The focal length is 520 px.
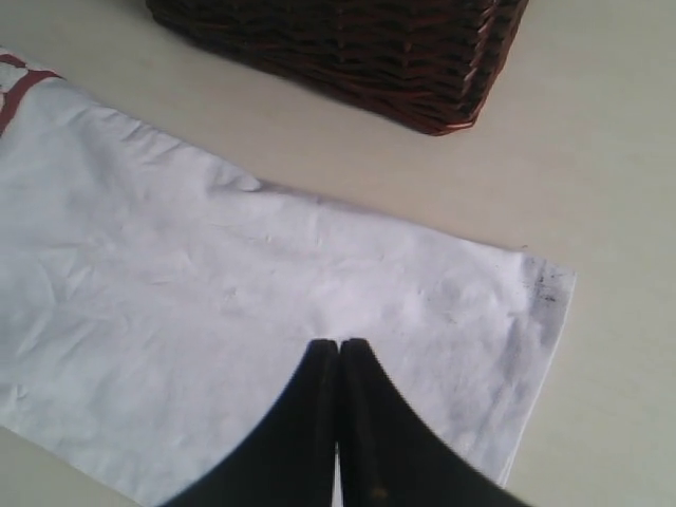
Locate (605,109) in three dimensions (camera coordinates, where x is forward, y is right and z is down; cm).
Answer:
(38.7, 19.9, -9.1)

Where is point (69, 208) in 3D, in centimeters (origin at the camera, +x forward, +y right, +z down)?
(38.3, -19.4, -1.8)

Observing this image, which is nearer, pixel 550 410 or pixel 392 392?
pixel 392 392

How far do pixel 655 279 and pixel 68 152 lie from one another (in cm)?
42.6

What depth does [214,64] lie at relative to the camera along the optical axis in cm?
42.4

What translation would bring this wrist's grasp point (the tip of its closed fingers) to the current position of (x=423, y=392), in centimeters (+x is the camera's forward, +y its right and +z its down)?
(20.3, 5.3, 6.5)

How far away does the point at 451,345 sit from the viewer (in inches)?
13.07

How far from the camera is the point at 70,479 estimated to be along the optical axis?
0.32m

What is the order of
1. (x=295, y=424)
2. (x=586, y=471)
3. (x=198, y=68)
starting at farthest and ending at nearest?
(x=198, y=68) → (x=586, y=471) → (x=295, y=424)

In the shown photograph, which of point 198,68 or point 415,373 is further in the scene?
point 198,68

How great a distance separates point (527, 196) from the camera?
36.6 centimetres

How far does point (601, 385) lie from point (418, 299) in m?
0.12

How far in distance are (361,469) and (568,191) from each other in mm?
341

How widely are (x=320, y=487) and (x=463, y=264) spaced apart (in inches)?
11.82

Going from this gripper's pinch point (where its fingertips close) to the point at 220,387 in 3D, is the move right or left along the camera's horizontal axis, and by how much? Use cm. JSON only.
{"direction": "left", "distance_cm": 7.4}

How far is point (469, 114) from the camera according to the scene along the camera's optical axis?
363 mm

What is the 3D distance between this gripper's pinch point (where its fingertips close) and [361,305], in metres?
0.23

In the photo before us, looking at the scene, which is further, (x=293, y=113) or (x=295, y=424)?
(x=293, y=113)

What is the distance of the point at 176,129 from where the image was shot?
40.4cm

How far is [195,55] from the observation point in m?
0.43

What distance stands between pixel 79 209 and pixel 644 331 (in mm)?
391

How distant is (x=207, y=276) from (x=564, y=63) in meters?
0.31

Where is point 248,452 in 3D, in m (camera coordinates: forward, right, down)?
(0.073, -0.012, 0.031)

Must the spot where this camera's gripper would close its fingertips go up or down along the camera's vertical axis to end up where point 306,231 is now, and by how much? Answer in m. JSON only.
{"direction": "up", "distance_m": 0.034}

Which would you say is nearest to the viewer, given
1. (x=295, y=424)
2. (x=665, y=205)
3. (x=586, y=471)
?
(x=295, y=424)

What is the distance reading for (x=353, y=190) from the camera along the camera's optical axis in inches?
14.82

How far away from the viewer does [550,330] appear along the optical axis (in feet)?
1.09
